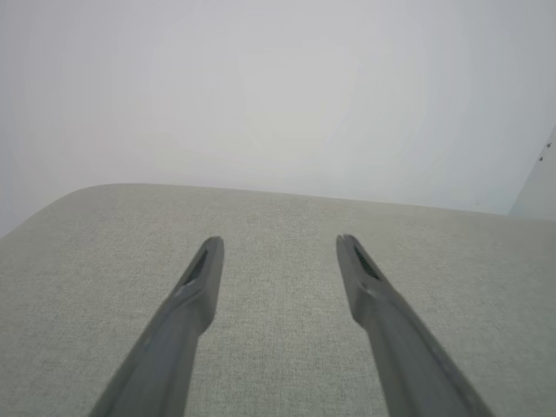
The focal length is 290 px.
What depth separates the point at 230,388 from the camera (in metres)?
0.203

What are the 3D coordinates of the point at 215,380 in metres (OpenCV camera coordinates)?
(-0.045, 0.124, 0.207)

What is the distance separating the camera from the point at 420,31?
499 millimetres

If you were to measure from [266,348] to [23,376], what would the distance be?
177 millimetres

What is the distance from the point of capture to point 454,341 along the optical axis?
9.60 inches

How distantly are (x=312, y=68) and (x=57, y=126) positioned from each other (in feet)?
1.699

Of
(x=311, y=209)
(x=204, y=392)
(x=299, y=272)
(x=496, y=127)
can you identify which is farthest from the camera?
(x=496, y=127)

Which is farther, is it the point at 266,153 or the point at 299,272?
the point at 266,153

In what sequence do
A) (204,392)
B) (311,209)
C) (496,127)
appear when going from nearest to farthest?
(204,392) → (311,209) → (496,127)

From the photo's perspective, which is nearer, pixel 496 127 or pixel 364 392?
pixel 364 392

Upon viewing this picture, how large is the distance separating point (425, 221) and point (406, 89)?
0.298 m

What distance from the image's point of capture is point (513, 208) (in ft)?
2.358

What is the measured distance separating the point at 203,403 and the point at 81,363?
0.099 m

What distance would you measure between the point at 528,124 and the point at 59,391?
88.5cm

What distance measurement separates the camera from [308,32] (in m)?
0.490

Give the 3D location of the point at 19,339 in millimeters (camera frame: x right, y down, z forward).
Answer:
(-207, 105, 223)

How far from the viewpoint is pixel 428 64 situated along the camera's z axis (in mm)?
532

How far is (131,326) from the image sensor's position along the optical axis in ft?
0.782

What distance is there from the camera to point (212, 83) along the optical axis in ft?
1.751

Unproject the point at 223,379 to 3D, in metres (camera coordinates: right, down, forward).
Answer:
(-0.039, 0.124, 0.208)

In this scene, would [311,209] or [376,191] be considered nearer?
[311,209]

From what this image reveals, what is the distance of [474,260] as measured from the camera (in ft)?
1.113

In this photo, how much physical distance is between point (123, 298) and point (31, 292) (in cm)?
8.9
